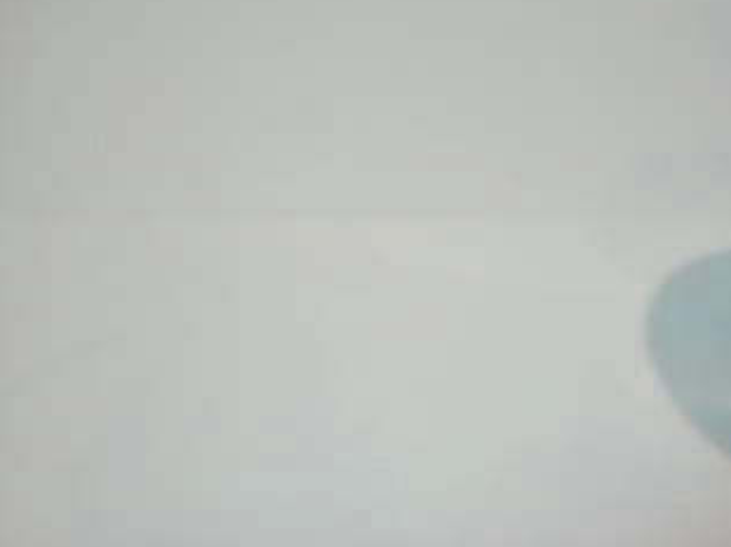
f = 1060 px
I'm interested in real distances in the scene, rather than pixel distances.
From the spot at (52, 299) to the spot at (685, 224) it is 20.8 centimetres.
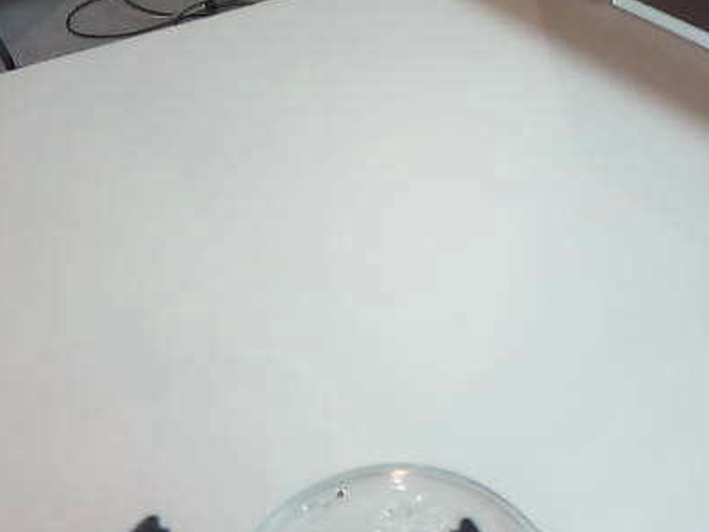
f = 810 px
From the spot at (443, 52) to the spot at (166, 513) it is 49.3 centimetres.
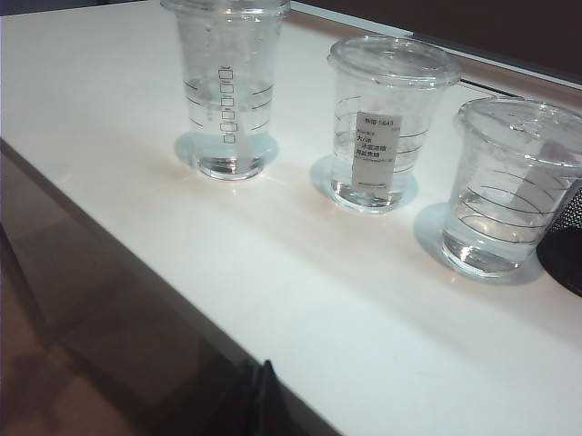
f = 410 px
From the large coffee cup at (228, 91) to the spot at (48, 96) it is 28.2 centimetres.
